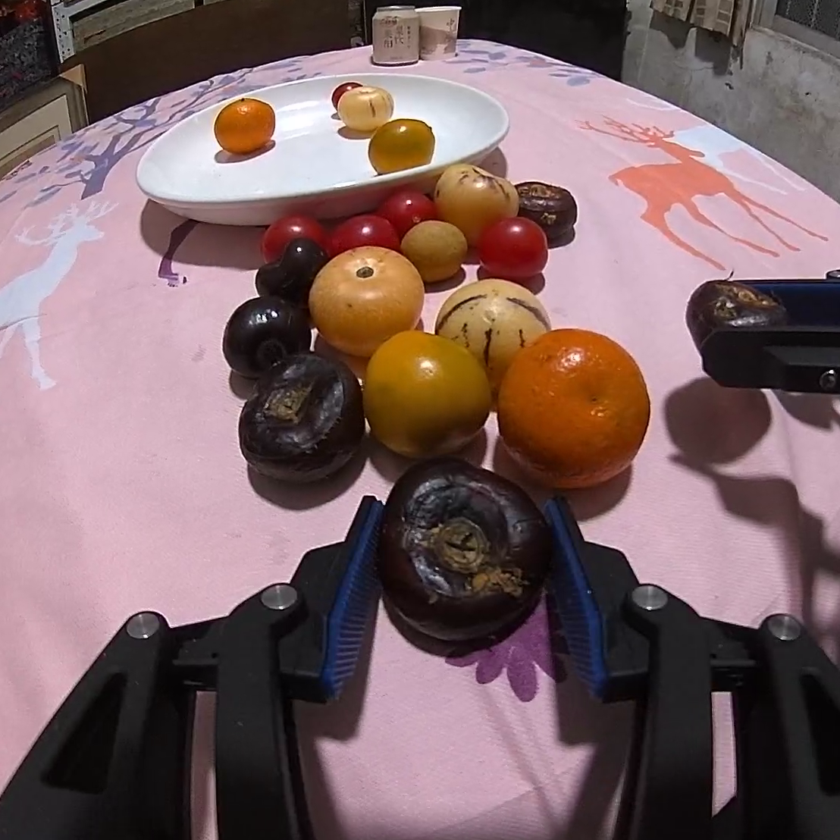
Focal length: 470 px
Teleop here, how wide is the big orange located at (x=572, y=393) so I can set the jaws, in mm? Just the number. 43
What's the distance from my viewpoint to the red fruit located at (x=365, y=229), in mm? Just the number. 186
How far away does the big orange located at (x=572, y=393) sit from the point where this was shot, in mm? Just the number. 118
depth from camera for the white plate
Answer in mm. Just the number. 265
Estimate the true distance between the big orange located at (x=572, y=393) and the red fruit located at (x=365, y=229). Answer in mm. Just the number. 119
